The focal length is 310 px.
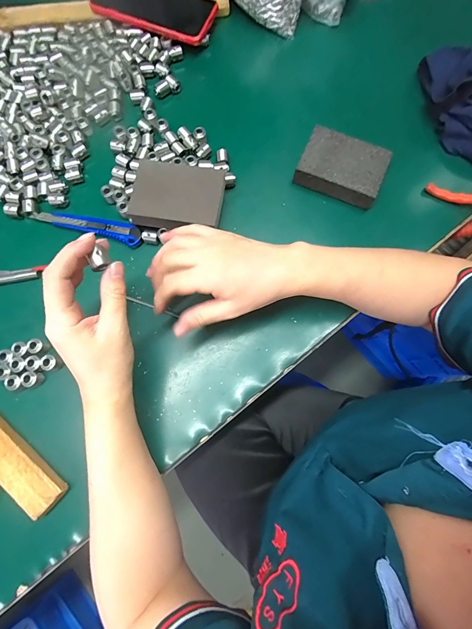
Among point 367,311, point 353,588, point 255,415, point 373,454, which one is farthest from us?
point 255,415

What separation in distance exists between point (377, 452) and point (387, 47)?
2.015ft

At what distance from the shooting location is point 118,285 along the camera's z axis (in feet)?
0.83

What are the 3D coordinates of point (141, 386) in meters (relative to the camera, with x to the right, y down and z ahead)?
(-0.102, 0.078, 0.339)

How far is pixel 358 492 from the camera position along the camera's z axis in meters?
0.23

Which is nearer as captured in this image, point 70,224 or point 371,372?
point 70,224

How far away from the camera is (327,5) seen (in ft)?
1.47

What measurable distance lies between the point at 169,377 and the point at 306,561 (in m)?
0.20

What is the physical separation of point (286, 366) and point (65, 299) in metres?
0.22

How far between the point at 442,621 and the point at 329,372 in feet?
3.09

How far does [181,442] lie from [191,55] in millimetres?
509

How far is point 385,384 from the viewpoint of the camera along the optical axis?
40.54 inches

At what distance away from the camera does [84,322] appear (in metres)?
0.24

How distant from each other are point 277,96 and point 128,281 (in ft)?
1.40

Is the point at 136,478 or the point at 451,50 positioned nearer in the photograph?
the point at 136,478

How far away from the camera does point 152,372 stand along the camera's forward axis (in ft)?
1.13

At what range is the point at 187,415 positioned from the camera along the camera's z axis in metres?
0.33

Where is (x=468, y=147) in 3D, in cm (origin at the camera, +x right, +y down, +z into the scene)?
(29.3, -21.2, 39.7)

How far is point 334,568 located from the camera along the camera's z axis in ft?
0.70

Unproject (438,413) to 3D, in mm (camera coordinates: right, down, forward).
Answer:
(146, 71, 226)

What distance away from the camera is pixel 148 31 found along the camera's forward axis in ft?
1.42

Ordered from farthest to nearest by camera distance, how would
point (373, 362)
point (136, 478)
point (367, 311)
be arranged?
1. point (373, 362)
2. point (367, 311)
3. point (136, 478)

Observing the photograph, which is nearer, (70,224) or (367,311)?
(367,311)
